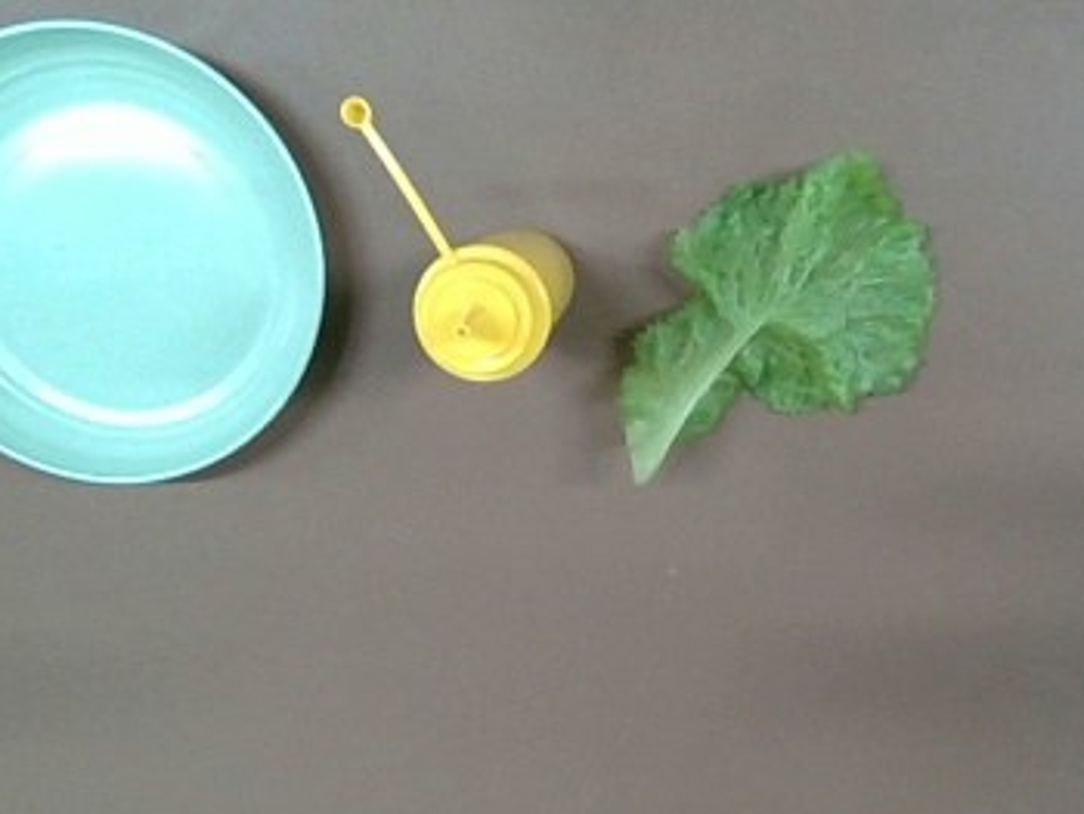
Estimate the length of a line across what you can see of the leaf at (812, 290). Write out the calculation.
Actual span ≈ 14.0 cm
Opposite edges: (634, 355), (925, 250)
Apparent span = √((925 - 634)² + (355 - 250)²) = 309 px
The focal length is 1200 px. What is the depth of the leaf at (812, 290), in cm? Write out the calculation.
Distance = focal length · actual span / apparent span = 1200 · 14.0 / 309 = 54.4 cm
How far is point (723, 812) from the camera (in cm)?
62.2
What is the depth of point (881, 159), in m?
0.542
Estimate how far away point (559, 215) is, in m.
0.544
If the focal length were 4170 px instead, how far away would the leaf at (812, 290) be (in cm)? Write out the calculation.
Distance = focal length · actual span / apparent span = 4170 · 14.0 / 309 = 188.9 cm
